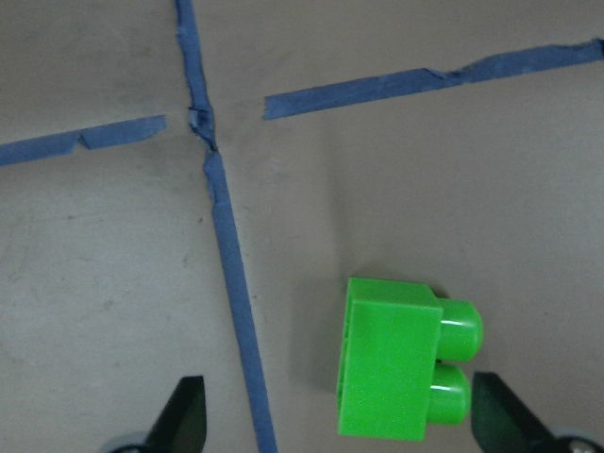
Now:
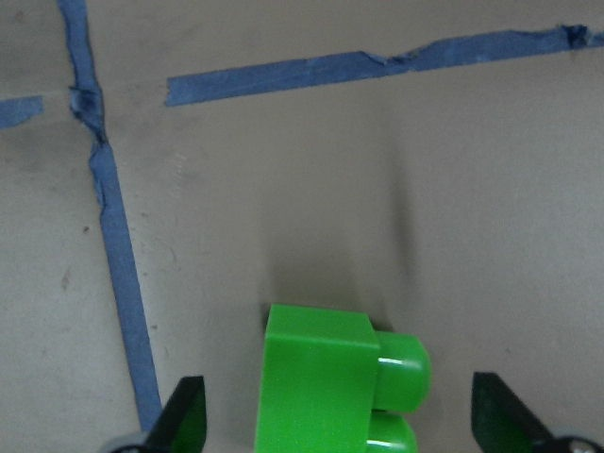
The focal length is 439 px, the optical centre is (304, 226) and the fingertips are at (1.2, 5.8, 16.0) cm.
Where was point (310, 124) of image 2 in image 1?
[381, 130]
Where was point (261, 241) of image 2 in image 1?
[342, 226]
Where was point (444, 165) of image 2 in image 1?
[493, 161]
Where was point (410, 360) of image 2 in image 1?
[465, 321]
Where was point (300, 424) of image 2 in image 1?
[377, 371]
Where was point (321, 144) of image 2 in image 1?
[390, 147]
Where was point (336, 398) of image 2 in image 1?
[407, 351]
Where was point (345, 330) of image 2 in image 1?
[413, 297]
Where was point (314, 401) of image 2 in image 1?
[389, 353]
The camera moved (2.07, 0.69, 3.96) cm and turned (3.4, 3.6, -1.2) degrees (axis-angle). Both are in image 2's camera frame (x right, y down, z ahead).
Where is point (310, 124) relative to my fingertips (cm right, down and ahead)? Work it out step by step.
Match in image 1: (381, 130)
Lens distortion: small
Without the rotation = (381, 130) rotated by (-3.4, -3.6, 1.2) degrees = (354, 159)
Disparity in x = 354 − 310 = 44 px
Pixels from centre = 354 − 304 = 50 px
Depth = (focal length × move right − pixels from centre × move ahead) ÷ disparity = (439 × 2.07 − 50 × 3.96) ÷ 44 = (908.73 − 198) ÷ 44 = 710.73 ÷ 44 = 16.2 cm
Right of the camera = (x − centre x) × depth ÷ focal length = (310 − 304) × 16.2 ÷ 439 = 0.2 cm
Down from the camera = (y − centre y) × depth ÷ focal length = (124 − 226) × 16.2 ÷ 439 = -3.8 cm
Offset = (right, down, depth) − fingertips = (0.2, -3.8, 16.2) − (1.2, 5.8, 16.0) = (-1.0, -9.6, 0.2) cm
If I closed now, would that point be between the fingertips? no
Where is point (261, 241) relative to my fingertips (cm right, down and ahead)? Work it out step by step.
Match in image 1: (342, 226)
Lens distortion: small
Without the rotation = (342, 226) rotated by (-3.4, -3.6, 1.2) degrees = (314, 253)
Disparity in x = 314 − 261 = 53 px
Pixels from centre = 314 − 304 = 10 px
Depth = (focal length × move right − pixels from centre × move ahead) ÷ disparity = (439 × 2.07 − 10 × 3.96) ÷ 53 = (908.73 − 39.6) ÷ 53 = 869.13 ÷ 53 = 16.4 cm
Right of the camera = (x − centre x) × depth ÷ focal length = (261 − 304) × 16.4 ÷ 439 = -1.6 cm
Down from the camera = (y − centre y) × depth ÷ focal length = (241 − 226) × 16.4 ÷ 439 = 0.6 cm
Offset = (right, down, depth) − fingertips = (-1.6, 0.6, 16.4) − (1.2, 5.8, 16.0) = (-2.8, -5.2, 0.4) cm
If I closed now, would that point be between the fingertips? no
